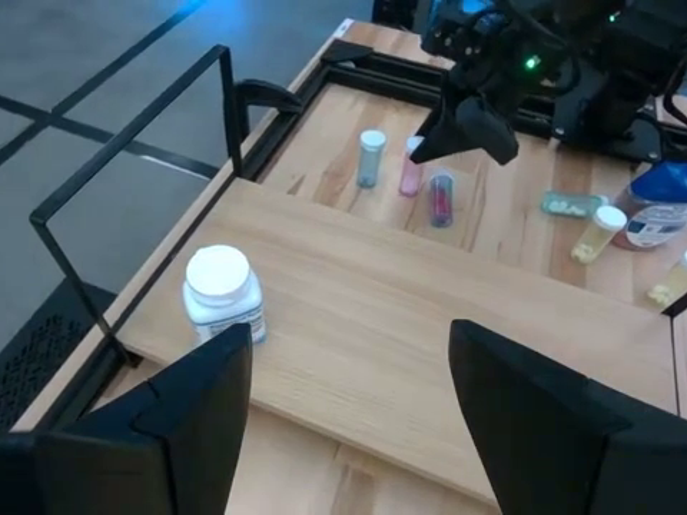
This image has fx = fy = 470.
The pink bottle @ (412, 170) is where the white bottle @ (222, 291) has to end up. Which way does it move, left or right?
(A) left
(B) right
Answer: B
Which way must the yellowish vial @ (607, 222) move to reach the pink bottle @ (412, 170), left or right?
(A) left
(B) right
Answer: A
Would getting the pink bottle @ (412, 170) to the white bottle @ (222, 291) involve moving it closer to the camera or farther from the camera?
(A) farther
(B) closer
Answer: B
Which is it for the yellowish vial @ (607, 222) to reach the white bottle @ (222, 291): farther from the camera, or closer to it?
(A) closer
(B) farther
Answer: A
